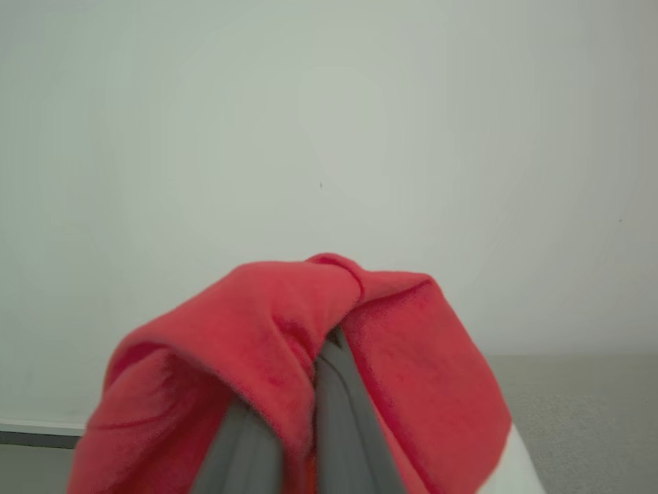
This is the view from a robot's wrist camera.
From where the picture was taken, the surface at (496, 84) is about 55.9 cm away.
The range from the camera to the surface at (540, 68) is 55.4 cm.
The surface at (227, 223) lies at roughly 59.4 cm from the camera.
